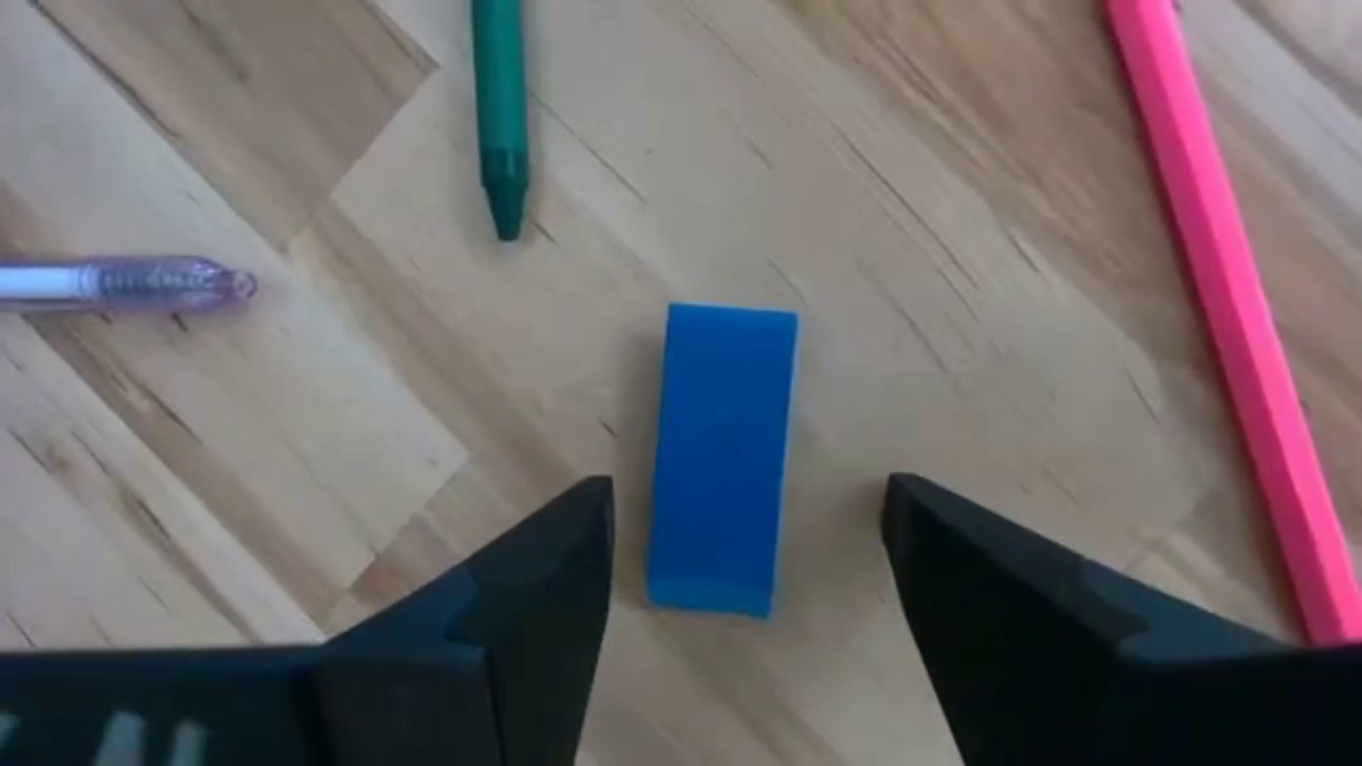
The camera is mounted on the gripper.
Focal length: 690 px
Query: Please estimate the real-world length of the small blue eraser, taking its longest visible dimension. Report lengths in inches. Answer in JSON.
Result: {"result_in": 1.8}
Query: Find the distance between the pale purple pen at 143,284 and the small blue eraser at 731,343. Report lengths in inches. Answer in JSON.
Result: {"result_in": 4.1}
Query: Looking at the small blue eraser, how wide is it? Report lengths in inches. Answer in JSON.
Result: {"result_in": 0.8}
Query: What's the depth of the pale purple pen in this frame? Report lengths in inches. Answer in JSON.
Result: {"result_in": 4.7}
